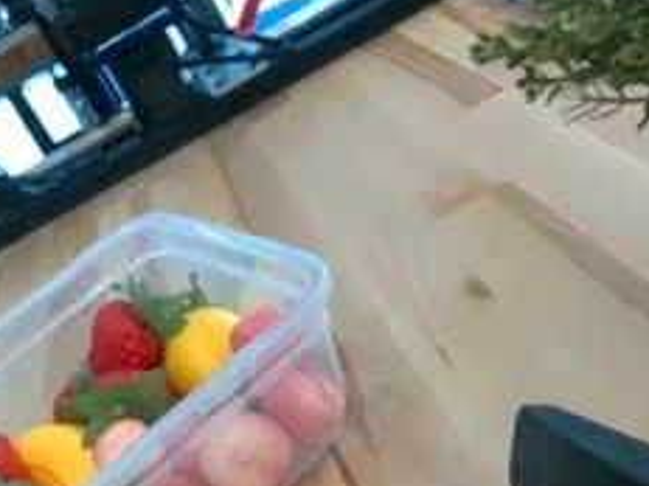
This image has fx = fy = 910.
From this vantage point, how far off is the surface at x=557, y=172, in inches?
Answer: 17.7 in
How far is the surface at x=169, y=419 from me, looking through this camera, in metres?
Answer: 0.287 m
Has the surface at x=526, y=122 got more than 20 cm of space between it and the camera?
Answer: Yes
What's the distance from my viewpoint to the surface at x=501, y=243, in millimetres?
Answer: 422 mm
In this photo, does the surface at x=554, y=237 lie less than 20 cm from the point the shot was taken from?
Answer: No
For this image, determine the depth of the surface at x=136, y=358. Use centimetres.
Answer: 39.1 cm
